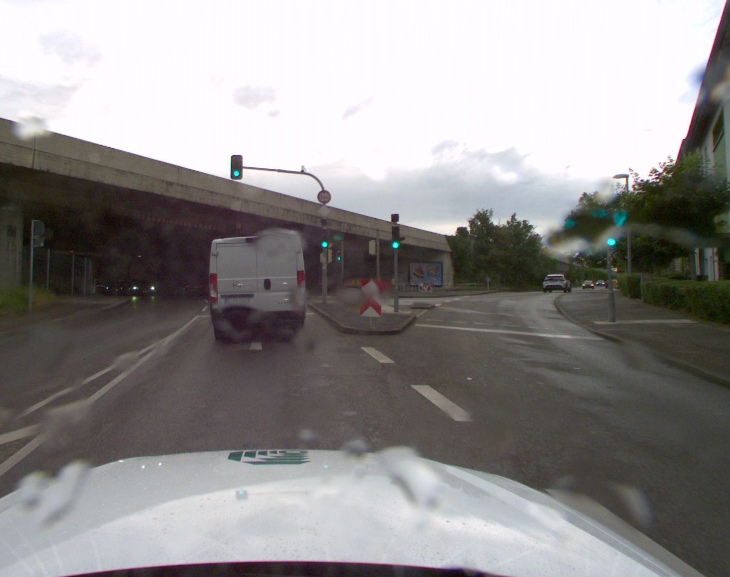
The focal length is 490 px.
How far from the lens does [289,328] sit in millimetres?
10664

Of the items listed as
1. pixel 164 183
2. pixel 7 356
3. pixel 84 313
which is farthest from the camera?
pixel 164 183

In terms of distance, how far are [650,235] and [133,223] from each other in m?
25.4

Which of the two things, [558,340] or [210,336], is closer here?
[210,336]

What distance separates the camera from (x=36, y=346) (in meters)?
8.83

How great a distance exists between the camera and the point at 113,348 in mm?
8820

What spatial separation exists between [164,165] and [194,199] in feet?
8.44

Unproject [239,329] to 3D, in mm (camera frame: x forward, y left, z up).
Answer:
(10416, 2810, -892)

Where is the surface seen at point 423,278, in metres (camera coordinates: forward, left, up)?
(58.58, -5.93, 1.16)

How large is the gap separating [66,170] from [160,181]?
16.7 ft

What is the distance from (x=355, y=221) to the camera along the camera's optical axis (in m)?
40.5

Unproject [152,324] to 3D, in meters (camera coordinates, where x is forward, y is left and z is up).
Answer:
(12.92, 6.05, -1.04)

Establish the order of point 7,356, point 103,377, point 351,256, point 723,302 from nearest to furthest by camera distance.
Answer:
point 103,377
point 7,356
point 723,302
point 351,256

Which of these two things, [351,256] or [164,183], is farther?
[351,256]

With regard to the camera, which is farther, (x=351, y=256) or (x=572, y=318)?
(x=351, y=256)

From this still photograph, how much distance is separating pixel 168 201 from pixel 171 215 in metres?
1.86

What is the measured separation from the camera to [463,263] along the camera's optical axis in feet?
200

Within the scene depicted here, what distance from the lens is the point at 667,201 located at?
66.3 feet

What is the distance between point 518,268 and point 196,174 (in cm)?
6070

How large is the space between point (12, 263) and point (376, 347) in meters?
19.7

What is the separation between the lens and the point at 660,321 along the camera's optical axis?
16062 mm

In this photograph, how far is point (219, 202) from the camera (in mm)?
27048

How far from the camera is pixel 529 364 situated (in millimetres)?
8624
